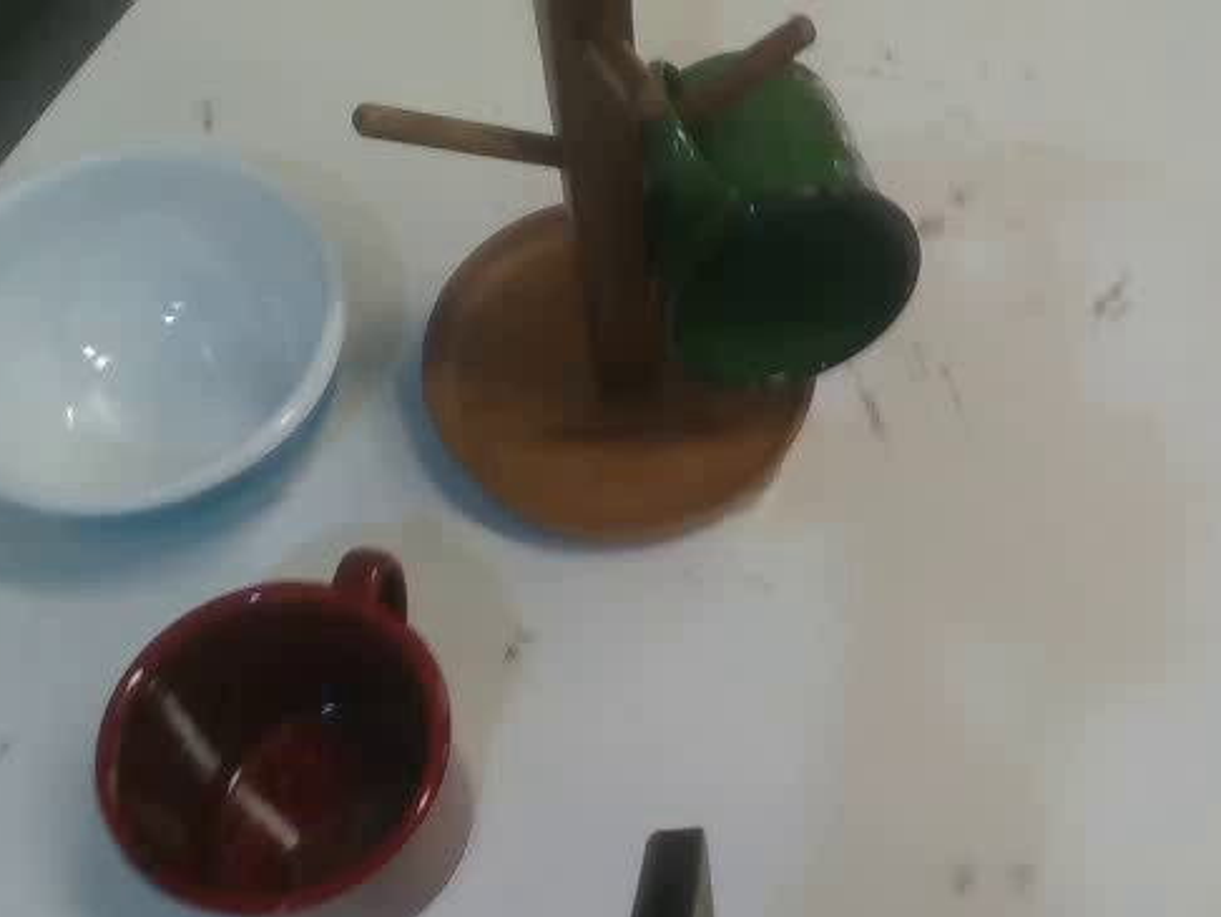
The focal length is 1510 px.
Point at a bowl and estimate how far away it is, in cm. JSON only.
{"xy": [134, 330], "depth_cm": 57.1}
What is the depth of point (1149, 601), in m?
0.56
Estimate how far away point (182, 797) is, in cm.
48.2
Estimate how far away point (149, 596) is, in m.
0.55
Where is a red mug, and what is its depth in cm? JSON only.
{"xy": [272, 749], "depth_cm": 51.8}
